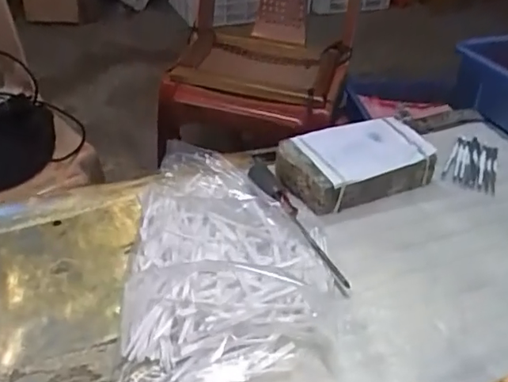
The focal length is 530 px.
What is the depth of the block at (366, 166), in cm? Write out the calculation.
Edge pixels: (282, 184), (428, 142)
True span ≈ 16.9 cm
Span in pixels = √((428 - 282)² + (184 - 142)²) = 152 px
Distance = focal length · true span / span in pixels = 530 · 16.9 / 152 = 58.9 cm
